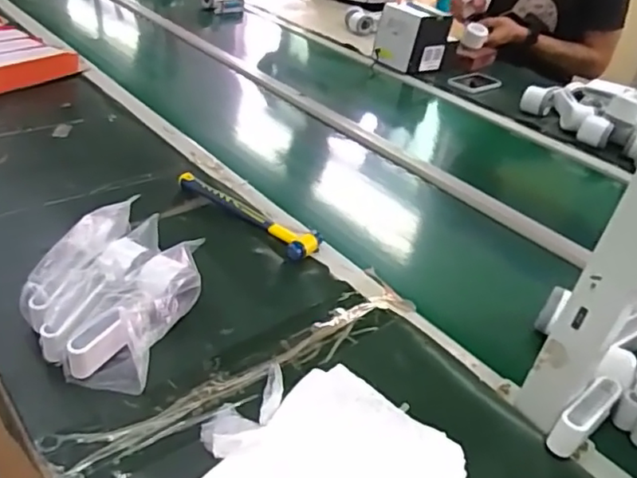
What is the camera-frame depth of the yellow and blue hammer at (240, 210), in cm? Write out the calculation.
Edges: (178, 183), (317, 252)
Real size across the line of sight ≈ 22.0 cm
Size in pixels = √((317 − 178)² + (252 − 183)²) = 155 px
Focal length ≈ 580 px
Depth = focal length × real size ÷ size in pixels = 580 × 22.0 ÷ 155 = 82.3 cm
